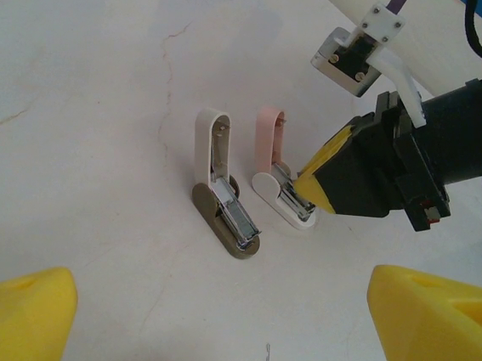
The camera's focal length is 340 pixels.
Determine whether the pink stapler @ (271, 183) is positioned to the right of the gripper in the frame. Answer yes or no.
Yes
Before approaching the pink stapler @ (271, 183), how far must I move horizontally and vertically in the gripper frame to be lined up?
The in-plane displacement from the gripper axis to the pink stapler @ (271, 183) amounts to 44 millimetres to the right and 69 millimetres down.
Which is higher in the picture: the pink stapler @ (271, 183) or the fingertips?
In the picture, the pink stapler @ (271, 183) appears higher than the fingertips.
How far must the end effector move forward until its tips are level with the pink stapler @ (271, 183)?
Projected onto the approach axis, the distance from the fingertips to the pink stapler @ (271, 183) comes to 178 millimetres.
